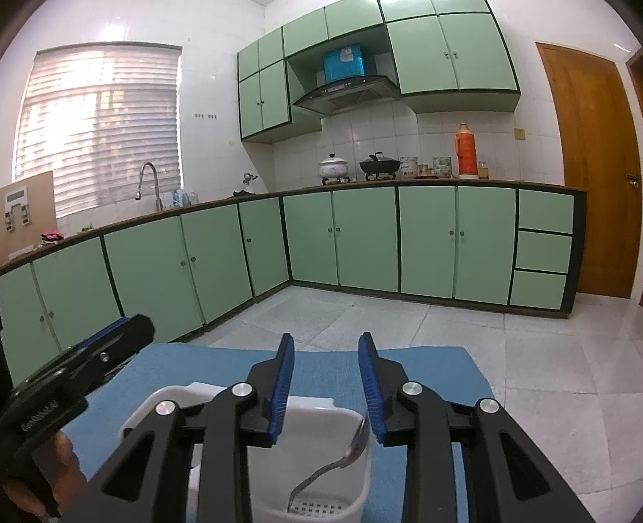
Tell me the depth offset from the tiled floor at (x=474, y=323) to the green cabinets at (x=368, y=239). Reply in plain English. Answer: 0.44 m, approximately.
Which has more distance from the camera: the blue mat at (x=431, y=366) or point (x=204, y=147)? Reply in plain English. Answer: I think point (x=204, y=147).
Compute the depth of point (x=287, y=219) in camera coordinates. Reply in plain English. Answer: It's roughly 2.07 m from the lens.
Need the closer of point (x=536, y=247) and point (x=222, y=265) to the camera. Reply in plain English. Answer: Point (x=536, y=247) is the nearer one.
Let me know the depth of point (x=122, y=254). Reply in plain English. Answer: The camera is 1.06 m from point (x=122, y=254).
